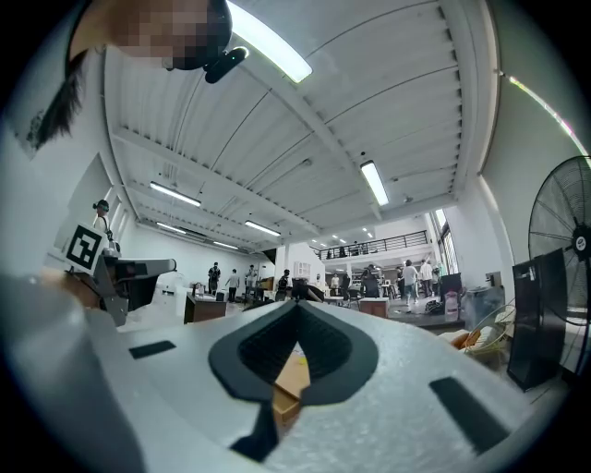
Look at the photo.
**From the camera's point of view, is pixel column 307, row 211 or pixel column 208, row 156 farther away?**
Pixel column 307, row 211

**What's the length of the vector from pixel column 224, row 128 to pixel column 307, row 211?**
2.53 m

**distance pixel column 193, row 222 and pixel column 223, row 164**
3.49 m

